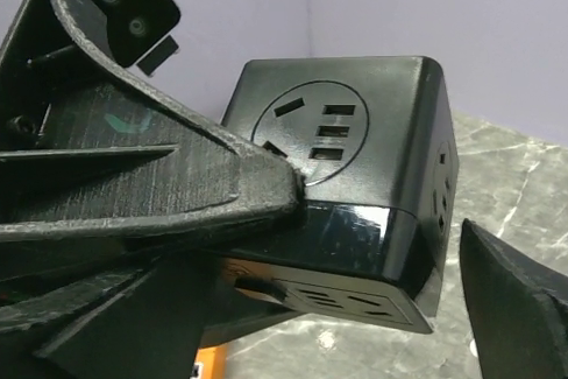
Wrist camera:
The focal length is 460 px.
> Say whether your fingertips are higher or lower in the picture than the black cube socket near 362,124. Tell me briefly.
The fingertips are lower in the picture.
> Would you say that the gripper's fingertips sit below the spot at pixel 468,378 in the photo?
No.
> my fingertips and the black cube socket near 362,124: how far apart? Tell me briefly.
The separation between the fingertips and the black cube socket near 362,124 measures 5.1 centimeters.
